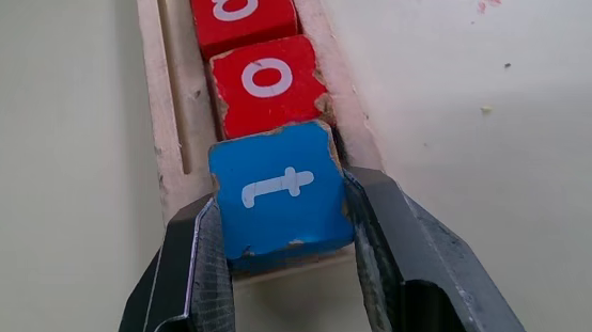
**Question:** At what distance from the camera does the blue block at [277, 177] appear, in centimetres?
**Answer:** About 10 centimetres

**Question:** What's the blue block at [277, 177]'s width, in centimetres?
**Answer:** About 3 centimetres

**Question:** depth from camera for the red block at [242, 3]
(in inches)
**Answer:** About 5 inches

